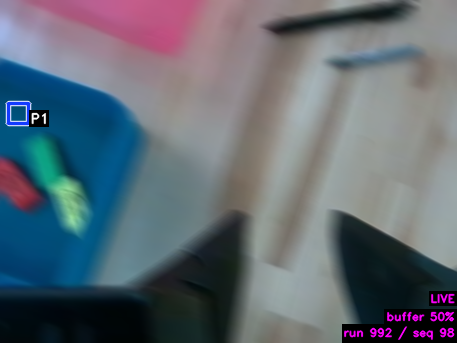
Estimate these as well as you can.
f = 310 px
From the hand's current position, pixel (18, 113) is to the left.
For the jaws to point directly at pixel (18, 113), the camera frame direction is up.
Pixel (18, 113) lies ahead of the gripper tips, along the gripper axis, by 18.7 cm.
